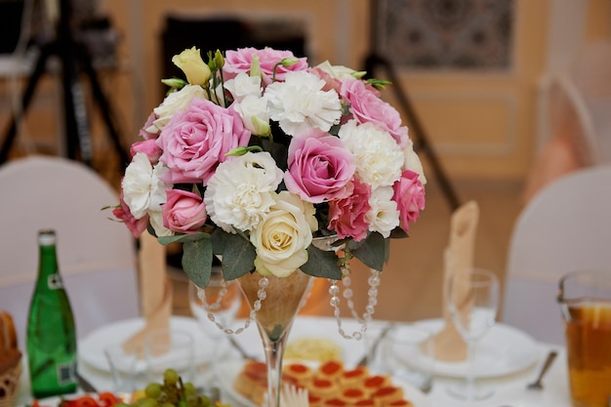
Q: Can the hand, opened 5 centimetres, get around the green glass bottle? Yes or no?
A: No
Q: Ignore everything else; how wide is the flower bouquet seen at (x=271, y=167)?
A: Looks like 34 centimetres.
Q: The wine glass seen at (x=472, y=320) is bigger or the green glass bottle is bigger?
A: It's the green glass bottle.
Q: Next, the distance between the beige napkin seen at (x=453, y=265) and the wine glass seen at (x=472, y=320).
A: About 14 centimetres, straight-line.
